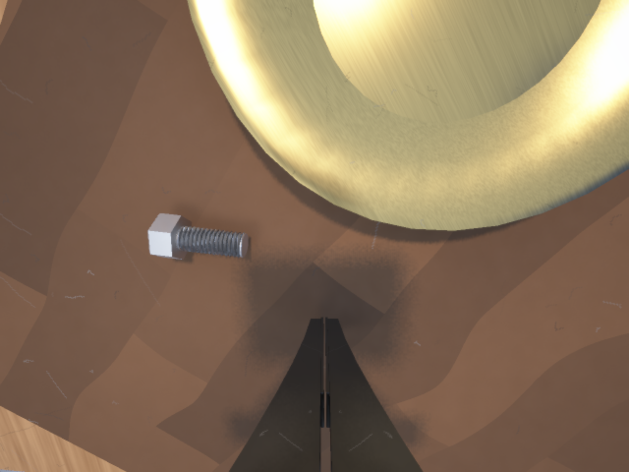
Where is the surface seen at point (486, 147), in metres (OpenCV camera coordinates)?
(0.055, -0.029, 0.091)

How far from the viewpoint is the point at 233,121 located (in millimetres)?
101

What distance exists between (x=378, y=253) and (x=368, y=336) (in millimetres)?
40

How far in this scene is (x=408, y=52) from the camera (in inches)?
3.47

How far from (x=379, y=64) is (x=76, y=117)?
110 mm

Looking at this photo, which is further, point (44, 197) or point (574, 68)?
point (44, 197)

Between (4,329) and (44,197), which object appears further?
(4,329)

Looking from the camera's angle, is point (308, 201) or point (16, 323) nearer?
point (308, 201)

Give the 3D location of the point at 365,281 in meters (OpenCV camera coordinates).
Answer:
(0.021, 0.019, 0.118)

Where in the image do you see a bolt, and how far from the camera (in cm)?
(183,238), 10.5 cm

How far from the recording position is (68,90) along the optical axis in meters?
0.102

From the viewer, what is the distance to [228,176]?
0.108 m

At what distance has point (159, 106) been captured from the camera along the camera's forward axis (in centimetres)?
10.1

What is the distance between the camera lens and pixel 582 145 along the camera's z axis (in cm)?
8.4

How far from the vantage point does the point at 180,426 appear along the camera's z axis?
15.1cm

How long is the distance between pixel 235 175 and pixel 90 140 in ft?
0.183

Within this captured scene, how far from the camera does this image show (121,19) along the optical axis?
0.307 ft

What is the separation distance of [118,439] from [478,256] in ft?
0.682
